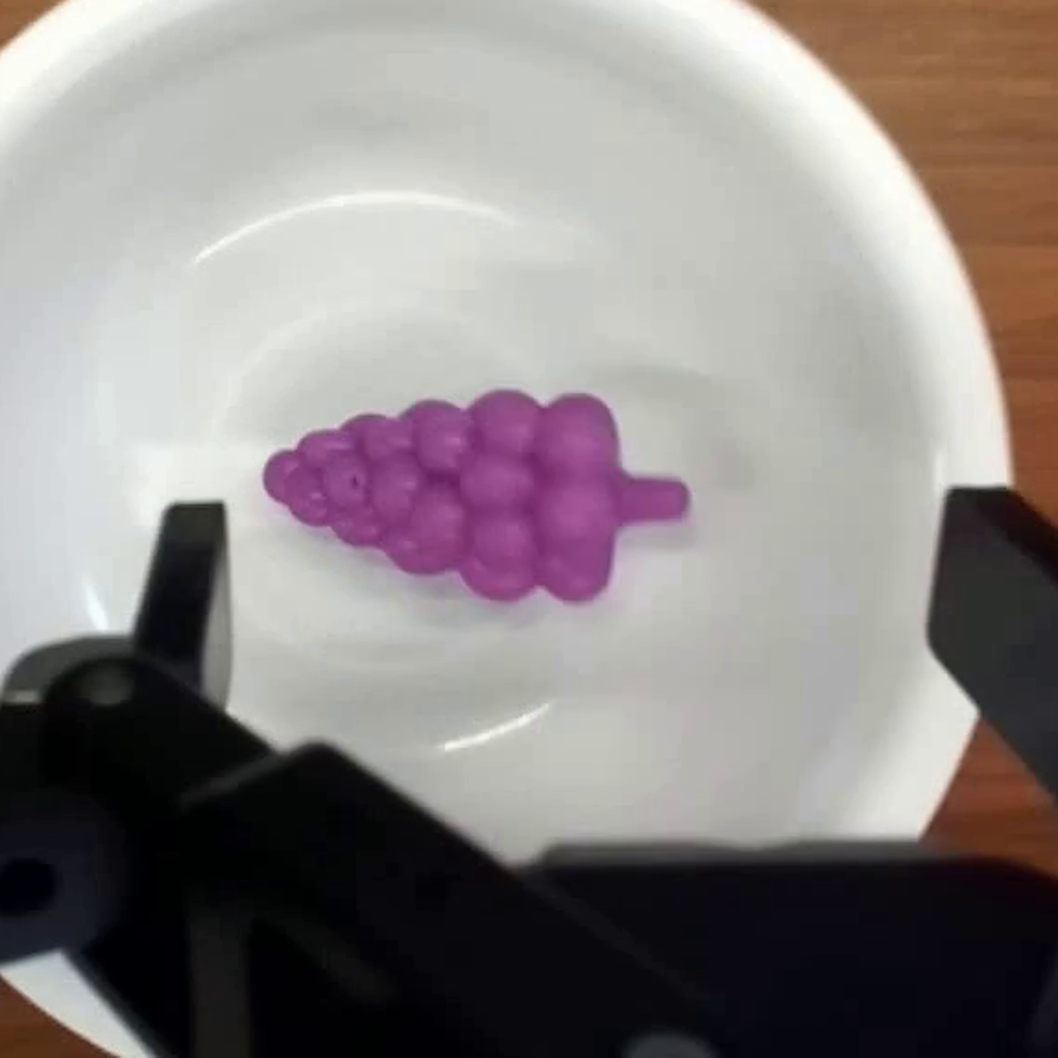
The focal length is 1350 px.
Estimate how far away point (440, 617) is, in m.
0.309
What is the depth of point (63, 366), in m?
0.290
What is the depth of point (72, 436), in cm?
29.6
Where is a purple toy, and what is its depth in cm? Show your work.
Pixel: (482, 488)
Edges: (270, 495), (687, 495)
Apparent size = 687 − 270 = 417 px
True size ≈ 9.1 cm
Depth = focal length × true size ÷ apparent size = 1350 × 9.1 ÷ 417 = 29.5 cm
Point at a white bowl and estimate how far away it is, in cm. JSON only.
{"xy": [401, 156], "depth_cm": 28.4}
